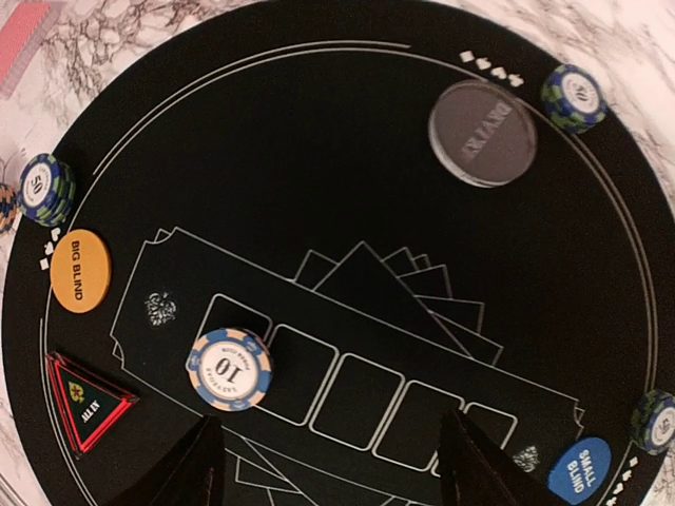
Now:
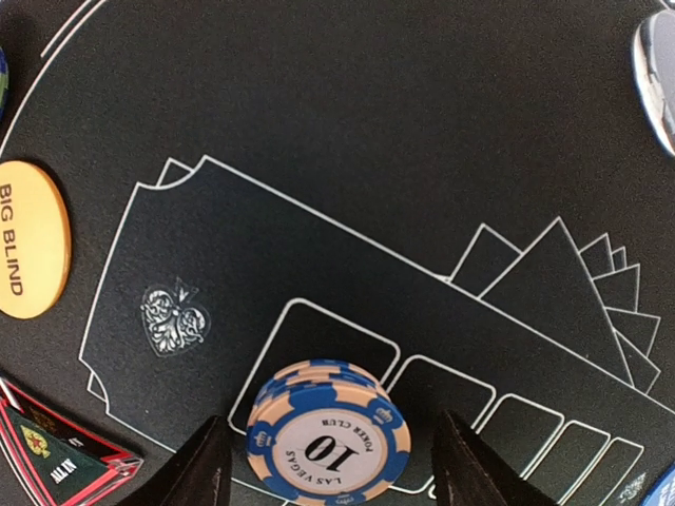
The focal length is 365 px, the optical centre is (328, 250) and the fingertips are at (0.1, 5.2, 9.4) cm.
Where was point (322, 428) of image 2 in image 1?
[222, 353]
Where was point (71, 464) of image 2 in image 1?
[96, 404]
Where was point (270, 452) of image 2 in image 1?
[199, 369]
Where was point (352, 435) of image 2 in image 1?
[238, 358]
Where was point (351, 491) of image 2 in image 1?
[242, 398]
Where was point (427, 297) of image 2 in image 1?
[283, 291]
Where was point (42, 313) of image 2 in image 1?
[91, 309]
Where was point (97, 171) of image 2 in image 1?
[124, 234]
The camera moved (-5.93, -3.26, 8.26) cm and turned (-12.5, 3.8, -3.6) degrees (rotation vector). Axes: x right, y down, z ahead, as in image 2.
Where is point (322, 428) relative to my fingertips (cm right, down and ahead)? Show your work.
Match in image 1: (222, 353)
Lens distortion: noticeable, but triangulation still works here
Without the rotation = (222, 353) rotated by (12.5, -3.8, 3.6) degrees = (196, 265)
Shift in y = 265 - 428 = -163 px
Pixels from centre = 265 - 250 = 15 px
Depth = (focal length * move down - pixels from centre * move ahead) / shift = (365 * (-3.26) - 15 * 8.26) / (-163) = (-1189.9 - 123.9) / (-163) = -1313.8 / (-163) = 8.1 cm
Right of the camera: about -0.1 cm
Down from the camera: about 4.2 cm
Offset = (right, down, depth) - fingertips = (-0.1, 4.2, 8.1) - (0.1, 5.2, 9.4) = (-0.2, -1.0, -1.3) cm
Between the fingers? maybe
